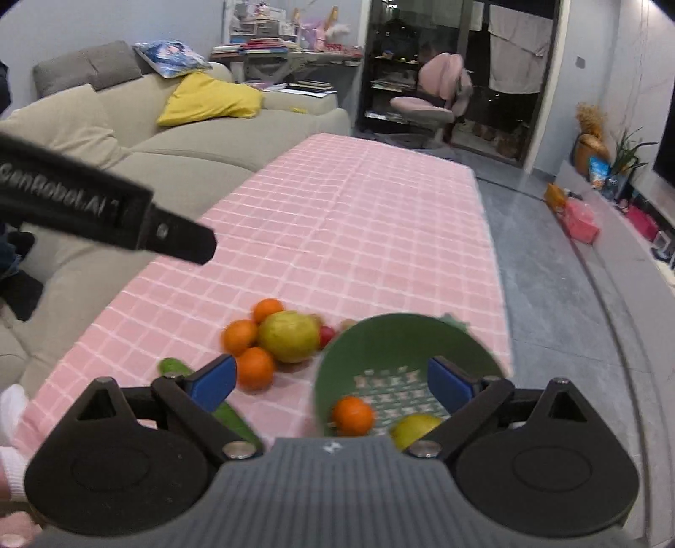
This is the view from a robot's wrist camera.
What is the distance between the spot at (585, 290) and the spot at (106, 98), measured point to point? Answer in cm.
226.5

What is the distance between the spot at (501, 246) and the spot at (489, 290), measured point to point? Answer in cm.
107.4

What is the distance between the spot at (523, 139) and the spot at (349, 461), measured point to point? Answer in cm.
358.9

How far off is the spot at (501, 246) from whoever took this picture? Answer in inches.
54.5

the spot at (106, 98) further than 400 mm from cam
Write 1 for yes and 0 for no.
1

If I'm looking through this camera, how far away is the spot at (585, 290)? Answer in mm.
1179

